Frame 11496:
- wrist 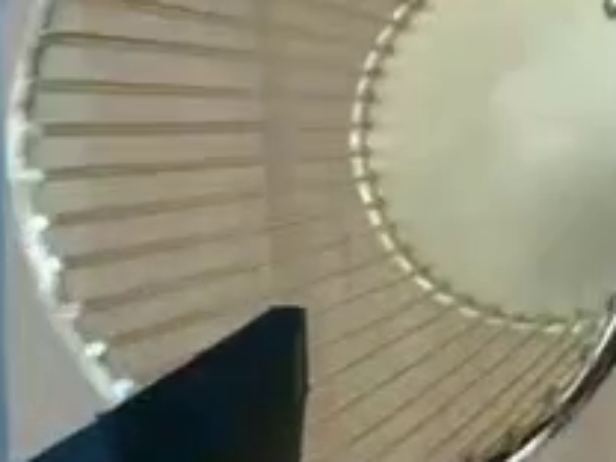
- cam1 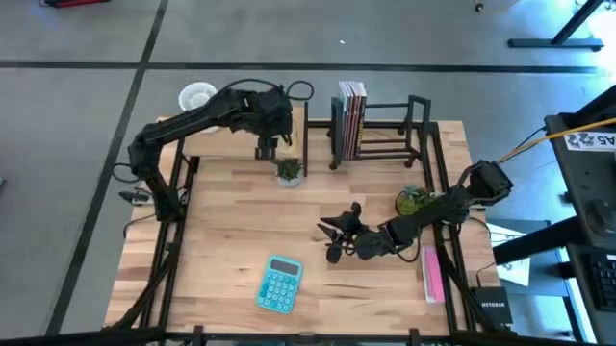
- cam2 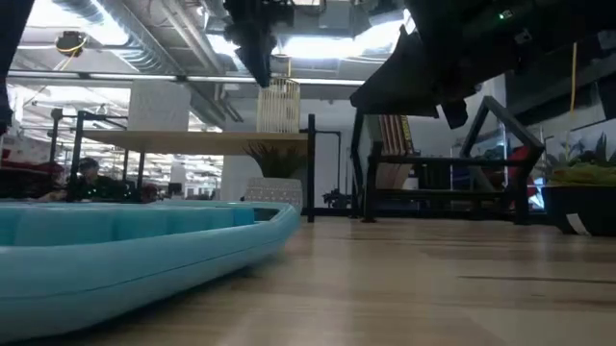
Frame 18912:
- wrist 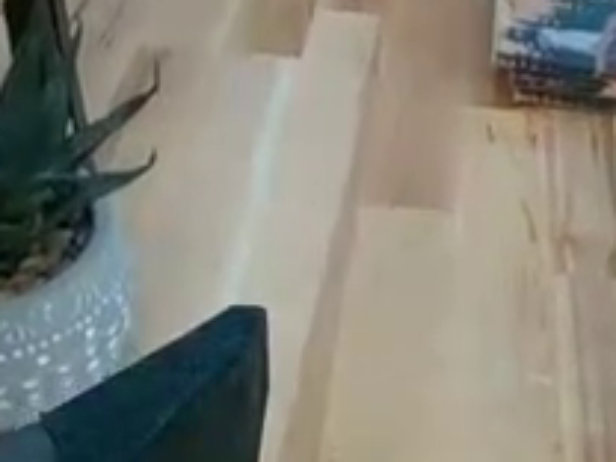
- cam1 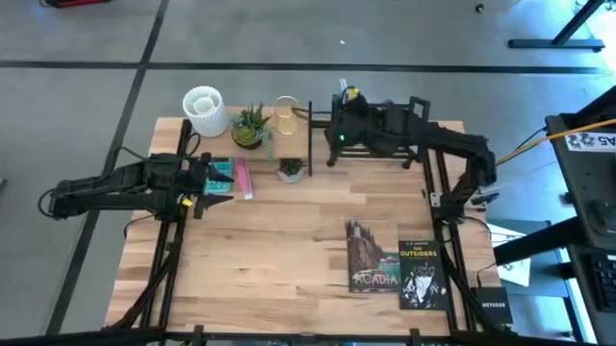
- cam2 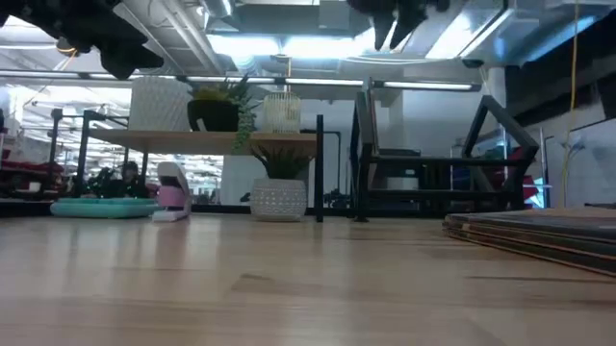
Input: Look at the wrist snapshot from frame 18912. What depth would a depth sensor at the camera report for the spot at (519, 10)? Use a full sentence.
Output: Relative to the camera, the spot at (519, 10) sits at a depth of 547 millimetres.
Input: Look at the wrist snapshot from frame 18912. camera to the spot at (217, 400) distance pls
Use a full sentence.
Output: The spot at (217, 400) has a depth from the camera of 87 millimetres.
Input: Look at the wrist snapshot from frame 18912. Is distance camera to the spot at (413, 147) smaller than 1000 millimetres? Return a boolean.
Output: true
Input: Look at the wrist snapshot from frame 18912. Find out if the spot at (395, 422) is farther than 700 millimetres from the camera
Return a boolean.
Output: false
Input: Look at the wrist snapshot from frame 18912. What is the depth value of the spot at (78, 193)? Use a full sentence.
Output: Looking through the camera, the spot at (78, 193) is about 332 millimetres away.
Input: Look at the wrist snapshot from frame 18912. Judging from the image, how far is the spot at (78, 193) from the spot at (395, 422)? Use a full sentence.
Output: Measured point to point, the spot at (78, 193) and the spot at (395, 422) are 144 millimetres apart.
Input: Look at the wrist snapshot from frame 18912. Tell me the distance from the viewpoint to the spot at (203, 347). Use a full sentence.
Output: The spot at (203, 347) has a depth from the camera of 94 millimetres.
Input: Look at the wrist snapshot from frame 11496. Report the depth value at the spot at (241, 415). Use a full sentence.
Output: The depth of the spot at (241, 415) is 78 millimetres.
